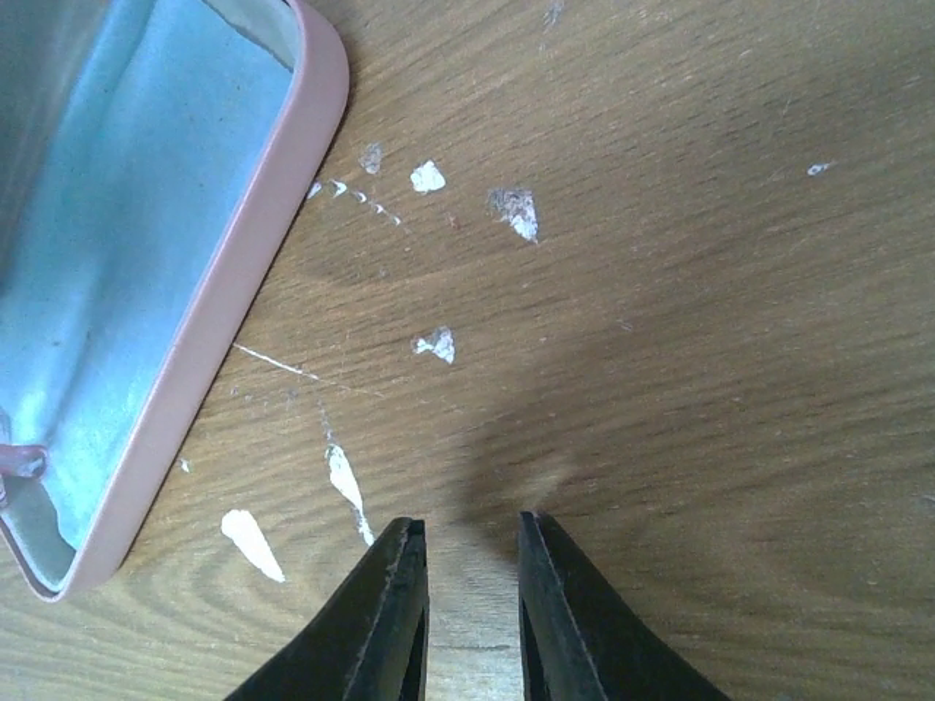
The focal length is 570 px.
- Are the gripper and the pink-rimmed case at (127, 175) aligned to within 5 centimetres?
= nope
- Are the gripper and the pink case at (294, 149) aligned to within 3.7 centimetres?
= nope
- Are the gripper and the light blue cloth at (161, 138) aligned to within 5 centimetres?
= nope
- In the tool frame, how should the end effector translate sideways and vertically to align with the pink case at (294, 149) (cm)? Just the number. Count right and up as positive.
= (-3.4, 5.8)
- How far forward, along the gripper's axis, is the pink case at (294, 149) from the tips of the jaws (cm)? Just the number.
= 4.4
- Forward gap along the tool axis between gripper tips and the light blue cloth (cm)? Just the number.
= 7.6
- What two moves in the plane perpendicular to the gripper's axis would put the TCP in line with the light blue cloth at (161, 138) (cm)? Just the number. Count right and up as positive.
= (-7.6, 5.8)
